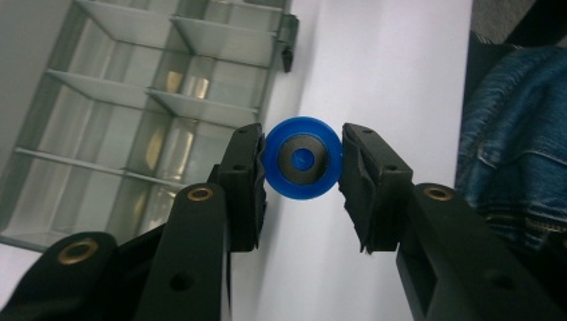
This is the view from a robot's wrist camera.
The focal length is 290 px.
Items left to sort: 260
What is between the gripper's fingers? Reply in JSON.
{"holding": "round blue object with a dark ring"}
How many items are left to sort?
260 items
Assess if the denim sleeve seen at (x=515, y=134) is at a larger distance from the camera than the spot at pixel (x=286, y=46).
yes
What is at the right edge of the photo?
It is blue denim clothing.
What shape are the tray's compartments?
The compartments are rectangular.
